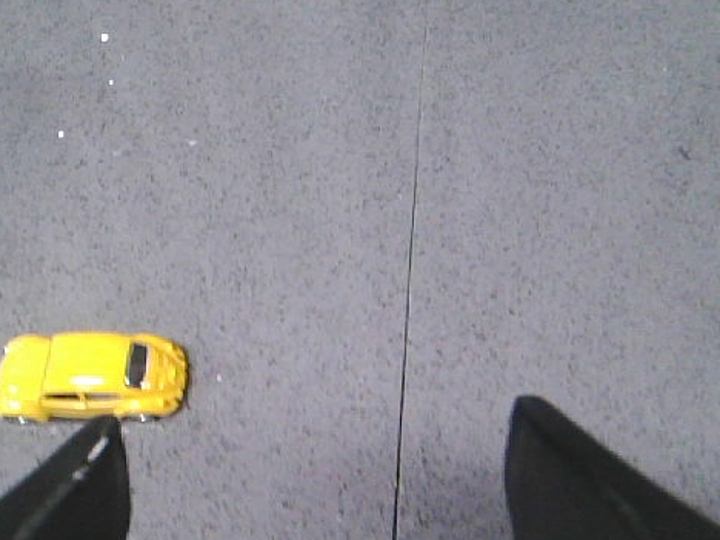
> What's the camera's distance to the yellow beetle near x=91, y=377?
15.5 inches
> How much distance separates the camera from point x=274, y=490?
15.7 inches
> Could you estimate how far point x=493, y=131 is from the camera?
20.2 inches
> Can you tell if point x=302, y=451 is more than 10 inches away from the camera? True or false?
true
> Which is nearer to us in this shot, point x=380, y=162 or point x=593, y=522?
point x=593, y=522
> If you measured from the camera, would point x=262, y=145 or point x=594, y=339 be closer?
point x=594, y=339
